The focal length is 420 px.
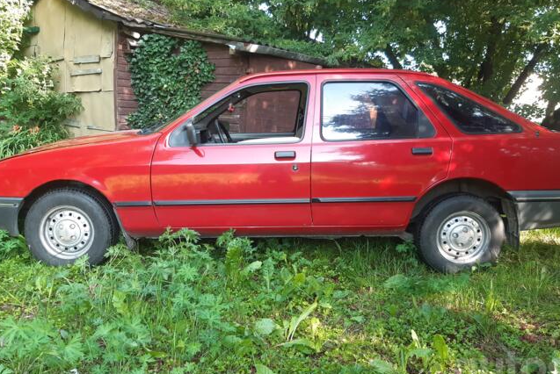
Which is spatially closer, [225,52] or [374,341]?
[374,341]

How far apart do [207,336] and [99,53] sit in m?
8.68

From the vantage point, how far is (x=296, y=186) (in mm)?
3503

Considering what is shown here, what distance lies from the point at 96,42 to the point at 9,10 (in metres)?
2.26

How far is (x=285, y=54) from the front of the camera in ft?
27.7

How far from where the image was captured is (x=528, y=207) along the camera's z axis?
3.48 m

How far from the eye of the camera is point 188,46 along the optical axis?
8.99 m

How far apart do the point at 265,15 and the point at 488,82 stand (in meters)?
5.77

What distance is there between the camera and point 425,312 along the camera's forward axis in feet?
9.33

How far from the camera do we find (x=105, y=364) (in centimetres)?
228

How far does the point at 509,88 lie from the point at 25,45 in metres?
11.9

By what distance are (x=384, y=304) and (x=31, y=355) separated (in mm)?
2283

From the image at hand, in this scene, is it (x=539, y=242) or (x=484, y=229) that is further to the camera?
(x=539, y=242)

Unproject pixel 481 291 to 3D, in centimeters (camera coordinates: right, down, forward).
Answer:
(157, 82, 323)

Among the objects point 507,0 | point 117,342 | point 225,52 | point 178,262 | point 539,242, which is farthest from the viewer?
point 225,52

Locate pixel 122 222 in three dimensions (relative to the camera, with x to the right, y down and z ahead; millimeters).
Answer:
(-1359, 307, 3620)

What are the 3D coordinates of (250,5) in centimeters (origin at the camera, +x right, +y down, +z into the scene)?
(-82, -500, 1139)

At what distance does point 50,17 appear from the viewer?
10.4 metres

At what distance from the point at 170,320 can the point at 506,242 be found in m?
3.02

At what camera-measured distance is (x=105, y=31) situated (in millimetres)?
9200

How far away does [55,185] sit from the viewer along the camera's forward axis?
367 centimetres

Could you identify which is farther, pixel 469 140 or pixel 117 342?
pixel 469 140

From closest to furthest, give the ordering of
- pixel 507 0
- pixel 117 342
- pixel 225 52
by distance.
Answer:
pixel 117 342
pixel 507 0
pixel 225 52
